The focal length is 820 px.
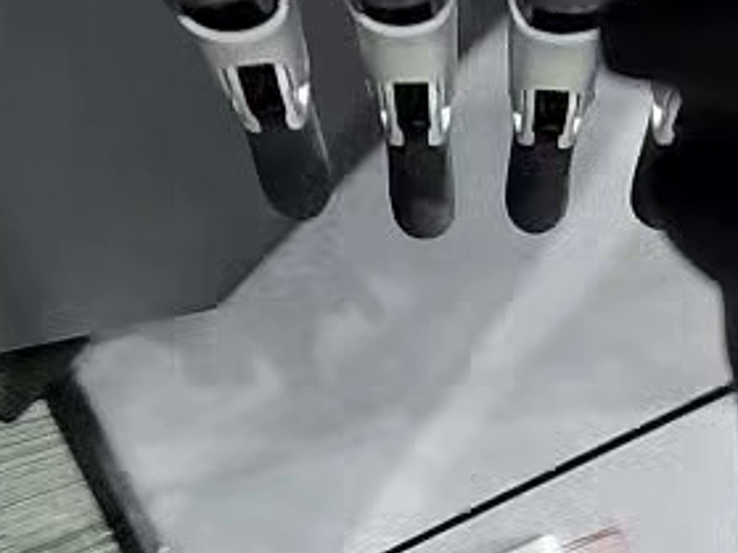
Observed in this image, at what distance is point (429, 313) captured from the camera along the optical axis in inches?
18.62

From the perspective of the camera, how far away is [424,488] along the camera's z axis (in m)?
0.488

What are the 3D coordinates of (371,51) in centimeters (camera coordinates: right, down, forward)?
(0.1, -4.0, 15.9)

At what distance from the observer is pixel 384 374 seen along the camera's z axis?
500 mm

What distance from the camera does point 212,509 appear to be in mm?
625

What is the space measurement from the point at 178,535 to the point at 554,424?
1.178 feet

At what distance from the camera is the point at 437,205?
18.9 cm

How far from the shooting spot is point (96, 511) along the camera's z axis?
0.705m

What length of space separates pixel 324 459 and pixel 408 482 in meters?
0.071

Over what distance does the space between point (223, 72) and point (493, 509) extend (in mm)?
358

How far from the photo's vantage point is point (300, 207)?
190 mm

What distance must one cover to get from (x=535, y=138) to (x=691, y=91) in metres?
0.105

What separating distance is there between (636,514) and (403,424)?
0.155m

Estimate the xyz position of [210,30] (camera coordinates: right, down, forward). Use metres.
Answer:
(-0.023, -0.037, 0.141)

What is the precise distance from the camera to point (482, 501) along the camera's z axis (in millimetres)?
460

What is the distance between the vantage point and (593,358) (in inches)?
15.90

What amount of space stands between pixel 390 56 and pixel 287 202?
4.4 cm

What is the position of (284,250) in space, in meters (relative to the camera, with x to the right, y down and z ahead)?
(-0.051, -0.015, 0.542)
